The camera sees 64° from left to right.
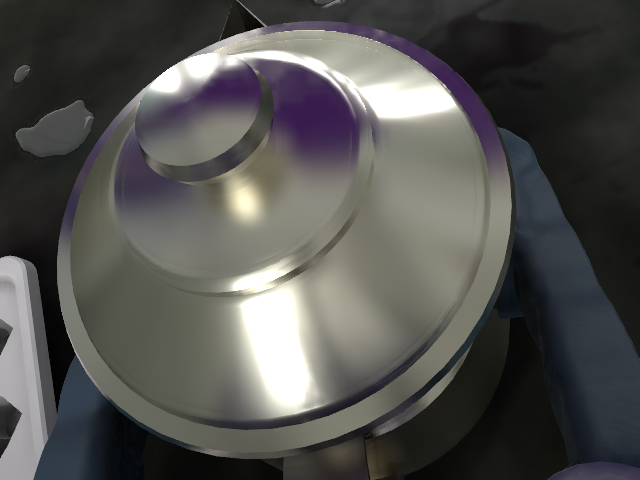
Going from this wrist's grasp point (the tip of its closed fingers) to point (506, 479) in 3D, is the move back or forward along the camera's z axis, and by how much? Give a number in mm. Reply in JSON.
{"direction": "forward", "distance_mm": 31}

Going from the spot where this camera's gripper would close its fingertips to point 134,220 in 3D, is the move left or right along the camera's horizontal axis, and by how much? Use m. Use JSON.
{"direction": "left", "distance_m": 0.025}

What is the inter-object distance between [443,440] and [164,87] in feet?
0.34

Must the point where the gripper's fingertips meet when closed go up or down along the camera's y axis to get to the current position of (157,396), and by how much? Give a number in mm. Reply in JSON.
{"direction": "down", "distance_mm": 25}

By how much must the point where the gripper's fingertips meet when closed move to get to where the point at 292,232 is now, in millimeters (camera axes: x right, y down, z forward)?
(-2, 1, -69)

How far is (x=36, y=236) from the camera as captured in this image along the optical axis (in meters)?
0.25

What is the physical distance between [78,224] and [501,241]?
7.1cm

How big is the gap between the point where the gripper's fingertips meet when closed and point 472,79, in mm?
137

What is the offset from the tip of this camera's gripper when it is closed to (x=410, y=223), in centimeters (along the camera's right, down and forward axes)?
(1.4, 0.0, -6.4)

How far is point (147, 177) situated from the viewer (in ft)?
0.25

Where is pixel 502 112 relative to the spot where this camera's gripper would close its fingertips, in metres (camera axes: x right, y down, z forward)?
(0.080, -0.053, 0.084)

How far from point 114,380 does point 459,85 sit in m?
0.07

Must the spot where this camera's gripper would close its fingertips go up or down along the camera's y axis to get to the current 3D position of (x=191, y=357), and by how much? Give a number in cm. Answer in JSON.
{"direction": "down", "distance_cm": 1.9}

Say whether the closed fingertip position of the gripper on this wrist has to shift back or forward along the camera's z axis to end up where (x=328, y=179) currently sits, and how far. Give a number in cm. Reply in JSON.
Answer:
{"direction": "back", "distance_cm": 6.7}

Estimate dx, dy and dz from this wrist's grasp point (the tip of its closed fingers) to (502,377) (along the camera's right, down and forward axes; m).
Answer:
(0.066, 0.050, 0.044)

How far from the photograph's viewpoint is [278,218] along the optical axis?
0.07 meters

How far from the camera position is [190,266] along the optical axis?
69 mm

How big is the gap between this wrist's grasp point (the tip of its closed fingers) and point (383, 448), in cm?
5.5

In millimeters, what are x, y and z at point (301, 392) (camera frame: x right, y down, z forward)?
(-3, 21, 70)

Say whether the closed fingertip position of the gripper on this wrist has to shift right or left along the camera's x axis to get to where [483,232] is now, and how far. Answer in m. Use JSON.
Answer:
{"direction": "right", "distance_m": 0.026}
